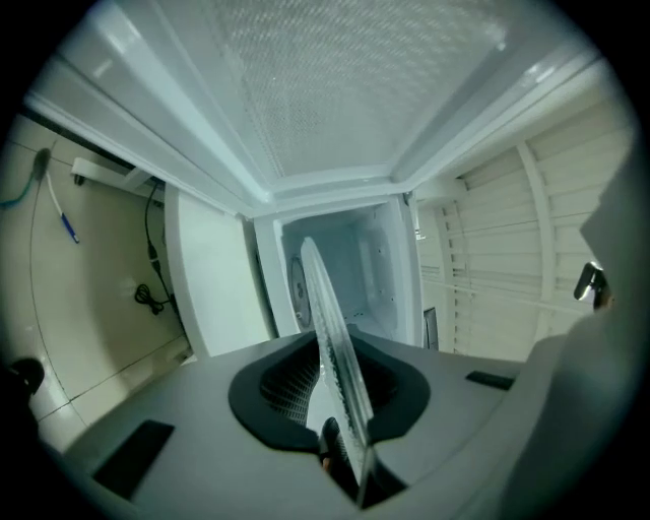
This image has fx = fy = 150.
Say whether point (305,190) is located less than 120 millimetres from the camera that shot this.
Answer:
No.
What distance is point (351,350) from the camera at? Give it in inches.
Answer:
~3.2 inches.
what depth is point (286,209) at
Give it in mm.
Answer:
~174 millimetres.
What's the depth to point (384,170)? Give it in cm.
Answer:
~13.7 centimetres.
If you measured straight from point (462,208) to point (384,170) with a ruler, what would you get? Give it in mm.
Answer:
~2156 millimetres.
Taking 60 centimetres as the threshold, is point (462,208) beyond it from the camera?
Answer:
Yes.
